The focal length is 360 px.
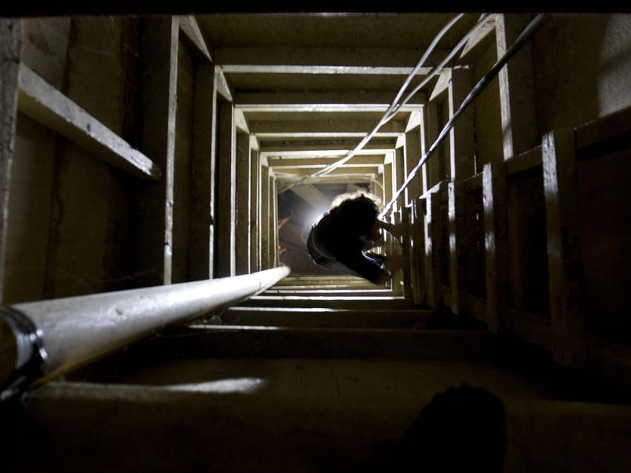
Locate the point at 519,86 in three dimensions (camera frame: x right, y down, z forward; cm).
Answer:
(162, -120, 290)

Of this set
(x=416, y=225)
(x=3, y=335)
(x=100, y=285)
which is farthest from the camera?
(x=416, y=225)

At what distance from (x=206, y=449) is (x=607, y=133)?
184 cm

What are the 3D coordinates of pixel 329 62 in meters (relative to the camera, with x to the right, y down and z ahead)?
(0.16, -2.03, 4.11)

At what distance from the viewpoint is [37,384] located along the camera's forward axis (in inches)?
48.9

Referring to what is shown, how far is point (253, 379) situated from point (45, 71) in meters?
1.88

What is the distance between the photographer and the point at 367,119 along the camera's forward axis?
19.9 feet

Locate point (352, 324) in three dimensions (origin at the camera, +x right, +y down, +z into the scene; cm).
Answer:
(28, 67, 282)

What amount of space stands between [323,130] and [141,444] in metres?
5.60

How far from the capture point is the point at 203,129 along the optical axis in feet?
13.0

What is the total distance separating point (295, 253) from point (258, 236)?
7116mm

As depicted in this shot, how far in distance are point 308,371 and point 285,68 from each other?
137 inches

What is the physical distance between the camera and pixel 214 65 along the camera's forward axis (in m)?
4.05

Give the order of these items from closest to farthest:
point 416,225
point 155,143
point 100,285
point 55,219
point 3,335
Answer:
point 3,335 < point 55,219 < point 100,285 < point 155,143 < point 416,225

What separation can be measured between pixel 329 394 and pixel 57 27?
7.76 ft

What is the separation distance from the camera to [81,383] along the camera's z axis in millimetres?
1293

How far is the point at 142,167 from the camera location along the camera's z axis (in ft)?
8.05

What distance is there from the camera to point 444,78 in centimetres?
441

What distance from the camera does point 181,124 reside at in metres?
3.63

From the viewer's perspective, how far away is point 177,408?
1.21 meters

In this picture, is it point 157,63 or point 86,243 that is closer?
point 86,243

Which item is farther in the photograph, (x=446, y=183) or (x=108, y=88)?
(x=446, y=183)

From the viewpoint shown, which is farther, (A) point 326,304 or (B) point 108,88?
(A) point 326,304
